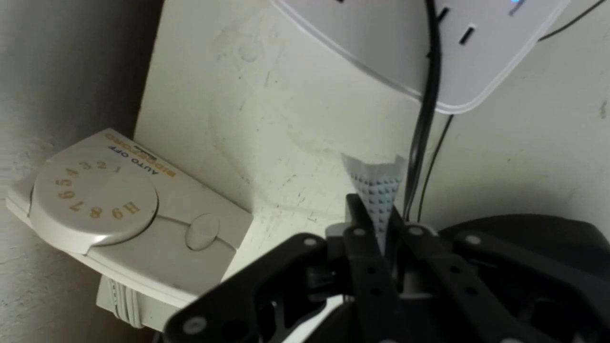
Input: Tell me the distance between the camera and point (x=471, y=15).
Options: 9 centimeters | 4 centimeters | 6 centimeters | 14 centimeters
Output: 14 centimeters
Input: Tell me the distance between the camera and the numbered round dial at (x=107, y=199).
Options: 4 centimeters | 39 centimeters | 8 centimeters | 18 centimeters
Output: 18 centimeters
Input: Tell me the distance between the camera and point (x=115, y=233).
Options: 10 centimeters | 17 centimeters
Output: 17 centimeters
